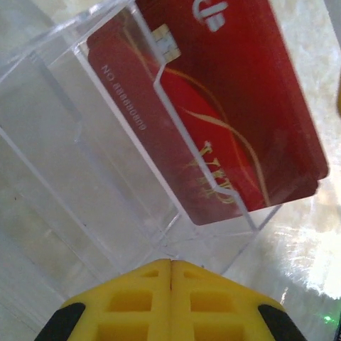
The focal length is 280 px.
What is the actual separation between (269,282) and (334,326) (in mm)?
152

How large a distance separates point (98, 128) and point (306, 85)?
231 millimetres

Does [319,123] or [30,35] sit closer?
[30,35]

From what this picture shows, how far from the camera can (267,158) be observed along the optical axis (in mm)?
103

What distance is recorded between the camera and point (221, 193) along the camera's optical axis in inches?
4.61

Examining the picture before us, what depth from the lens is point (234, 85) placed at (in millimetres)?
91

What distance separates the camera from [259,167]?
0.348ft

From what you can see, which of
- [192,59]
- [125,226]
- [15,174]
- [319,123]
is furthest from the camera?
[319,123]

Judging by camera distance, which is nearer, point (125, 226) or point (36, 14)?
point (36, 14)

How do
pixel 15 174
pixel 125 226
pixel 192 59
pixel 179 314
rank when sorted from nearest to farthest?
pixel 179 314
pixel 192 59
pixel 15 174
pixel 125 226

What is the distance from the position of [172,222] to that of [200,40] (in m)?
0.106

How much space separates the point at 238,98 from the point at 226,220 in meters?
0.056

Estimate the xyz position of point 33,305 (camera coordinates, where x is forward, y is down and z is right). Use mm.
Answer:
(116, 57, -58)

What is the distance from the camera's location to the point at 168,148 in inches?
4.41

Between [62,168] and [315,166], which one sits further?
[62,168]

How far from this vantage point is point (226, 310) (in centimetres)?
7.1

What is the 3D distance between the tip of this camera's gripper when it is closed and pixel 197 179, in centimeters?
4.0

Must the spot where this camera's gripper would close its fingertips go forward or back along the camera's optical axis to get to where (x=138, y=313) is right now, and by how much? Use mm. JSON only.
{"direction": "back", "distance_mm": 33}

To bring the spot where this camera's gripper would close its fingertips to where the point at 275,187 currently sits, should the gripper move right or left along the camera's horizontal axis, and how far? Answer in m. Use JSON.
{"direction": "right", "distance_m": 0.041}

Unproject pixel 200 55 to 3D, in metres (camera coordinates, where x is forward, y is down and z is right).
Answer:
(0.089, -0.037, 0.009)

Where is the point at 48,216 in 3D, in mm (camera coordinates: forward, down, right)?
(121, 20, -53)

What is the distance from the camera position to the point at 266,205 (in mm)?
115

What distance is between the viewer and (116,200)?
142mm

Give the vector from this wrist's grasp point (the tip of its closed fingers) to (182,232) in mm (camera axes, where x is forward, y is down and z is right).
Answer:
(76, 3, 7)

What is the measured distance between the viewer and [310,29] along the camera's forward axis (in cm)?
28.8

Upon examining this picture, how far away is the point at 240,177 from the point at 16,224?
0.093 meters
